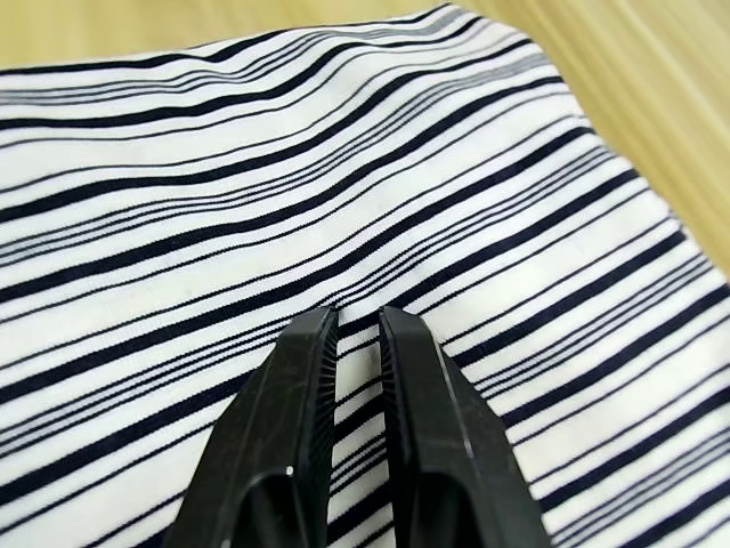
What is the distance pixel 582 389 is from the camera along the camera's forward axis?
9.6cm

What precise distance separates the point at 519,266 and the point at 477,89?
73mm

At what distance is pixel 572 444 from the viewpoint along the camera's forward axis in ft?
0.300

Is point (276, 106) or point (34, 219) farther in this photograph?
point (276, 106)

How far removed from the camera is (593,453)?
0.091m

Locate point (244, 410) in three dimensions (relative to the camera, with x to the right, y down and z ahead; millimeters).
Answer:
(-21, 21, 61)

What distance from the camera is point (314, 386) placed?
0.213 feet

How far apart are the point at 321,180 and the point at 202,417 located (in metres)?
0.083

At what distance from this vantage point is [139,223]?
10.7 cm

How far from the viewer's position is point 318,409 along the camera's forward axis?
65mm

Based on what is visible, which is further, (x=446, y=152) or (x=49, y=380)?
(x=446, y=152)

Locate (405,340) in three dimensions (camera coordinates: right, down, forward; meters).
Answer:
(0.009, 0.010, 0.073)

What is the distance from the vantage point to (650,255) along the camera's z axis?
0.369ft

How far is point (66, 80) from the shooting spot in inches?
4.74

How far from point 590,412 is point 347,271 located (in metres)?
0.078

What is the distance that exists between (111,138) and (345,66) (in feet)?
0.286

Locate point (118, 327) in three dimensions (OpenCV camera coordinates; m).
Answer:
(-0.067, 0.009, 0.095)

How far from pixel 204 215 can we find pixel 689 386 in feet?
0.501

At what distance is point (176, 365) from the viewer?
9.5 cm

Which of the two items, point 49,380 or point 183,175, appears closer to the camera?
point 49,380

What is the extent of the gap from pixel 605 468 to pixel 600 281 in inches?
2.10
